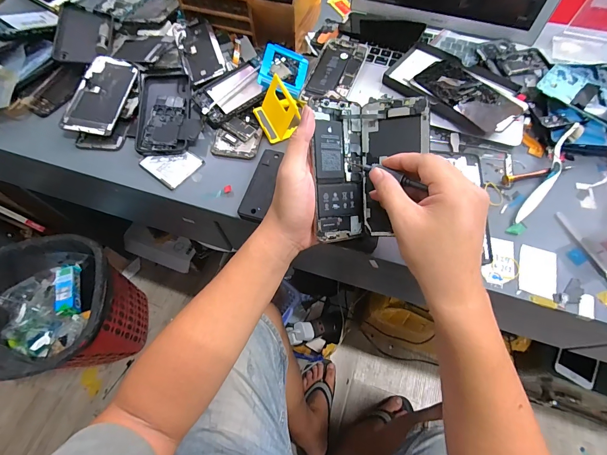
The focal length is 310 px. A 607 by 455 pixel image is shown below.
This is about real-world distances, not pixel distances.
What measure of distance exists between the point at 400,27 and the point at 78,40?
1.848 feet

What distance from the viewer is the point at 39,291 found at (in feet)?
2.79

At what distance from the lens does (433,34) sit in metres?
0.54

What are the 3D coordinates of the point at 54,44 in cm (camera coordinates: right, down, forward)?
(-40.4, -29.7, 49.9)

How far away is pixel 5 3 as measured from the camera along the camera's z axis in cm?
62.4

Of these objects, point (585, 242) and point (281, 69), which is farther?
point (281, 69)

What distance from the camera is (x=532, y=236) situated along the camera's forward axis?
1.251ft

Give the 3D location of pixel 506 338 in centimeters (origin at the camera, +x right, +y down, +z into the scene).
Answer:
(48.1, 26.4, 72.8)

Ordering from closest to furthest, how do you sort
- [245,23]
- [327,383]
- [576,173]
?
[576,173] → [245,23] → [327,383]

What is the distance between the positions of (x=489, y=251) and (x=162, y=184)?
1.423 ft

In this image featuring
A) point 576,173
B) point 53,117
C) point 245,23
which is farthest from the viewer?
point 245,23

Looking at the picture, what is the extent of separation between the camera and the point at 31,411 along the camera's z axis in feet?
3.08

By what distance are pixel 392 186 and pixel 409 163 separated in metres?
0.03

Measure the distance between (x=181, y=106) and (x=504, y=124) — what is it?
0.47m

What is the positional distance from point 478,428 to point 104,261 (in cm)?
84.7

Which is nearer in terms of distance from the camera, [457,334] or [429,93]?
[457,334]

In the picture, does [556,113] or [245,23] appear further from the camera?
[245,23]

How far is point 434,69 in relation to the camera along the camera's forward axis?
1.585 ft

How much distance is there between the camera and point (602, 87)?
462 mm

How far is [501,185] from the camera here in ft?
1.38

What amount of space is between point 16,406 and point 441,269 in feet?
4.31

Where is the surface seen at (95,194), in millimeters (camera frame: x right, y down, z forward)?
(-677, -107, 1001)

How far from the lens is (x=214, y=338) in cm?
32.5
